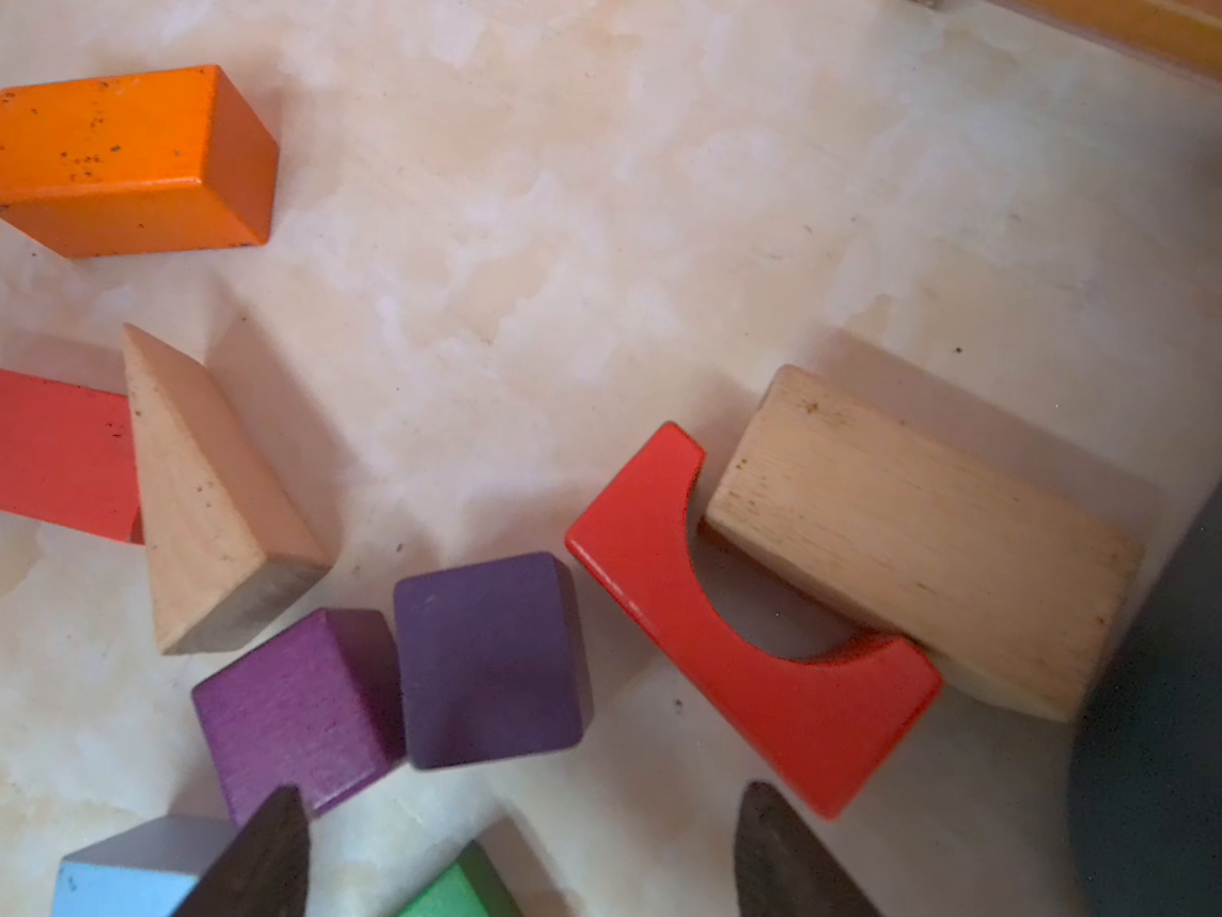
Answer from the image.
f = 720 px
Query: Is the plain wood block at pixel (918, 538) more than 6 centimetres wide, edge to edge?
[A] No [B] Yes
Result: [A] No
